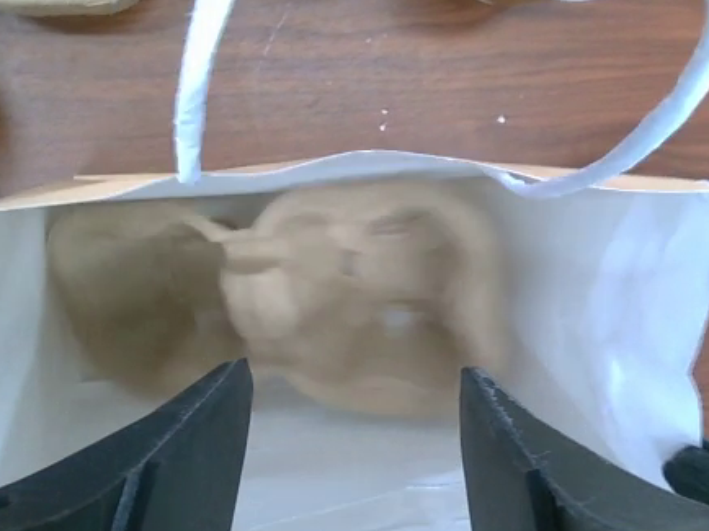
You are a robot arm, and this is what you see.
Query: Which is closer to the camera if you compare the point at (149, 499) and the point at (156, 157)?
(1) the point at (156, 157)
(2) the point at (149, 499)
Result: 2
Query: Pick the nearer of the point at (657, 391) and the point at (80, 149).
(1) the point at (657, 391)
(2) the point at (80, 149)
Result: 1
Query: Give me the direct distance from the point at (280, 33) to the point at (657, 391).
(1) 53.6 cm
(2) 96.3 cm
(3) 29.8 cm
(4) 16.6 cm
Result: 3
Query: What's the distance to the point at (280, 33) from the camera position?
(1) 38.8 cm
(2) 68.3 cm
(3) 22.0 cm
(4) 120.2 cm
Result: 1
Query: Can you see whether the point at (301, 74) or the point at (644, 443) is farther from the camera?
(1) the point at (644, 443)
(2) the point at (301, 74)
Result: 2
Query: I'm wondering how far the point at (80, 149) is from the point at (644, 443).
(1) 53.1 cm
(2) 33.2 cm
Result: 2
